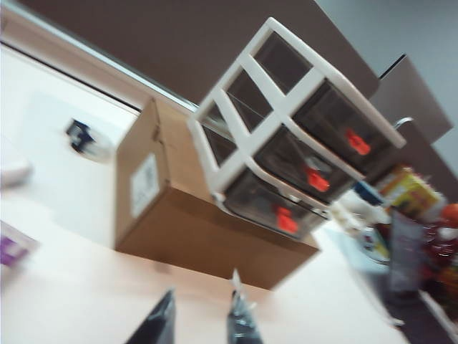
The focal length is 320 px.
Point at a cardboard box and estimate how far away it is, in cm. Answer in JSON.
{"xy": [169, 221], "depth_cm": 30.1}
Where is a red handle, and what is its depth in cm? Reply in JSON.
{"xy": [356, 142], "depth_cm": 31.4}
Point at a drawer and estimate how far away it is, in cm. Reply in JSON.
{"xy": [253, 200], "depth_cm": 31.1}
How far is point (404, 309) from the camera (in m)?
0.712
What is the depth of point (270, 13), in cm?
65.3
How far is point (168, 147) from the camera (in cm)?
32.5
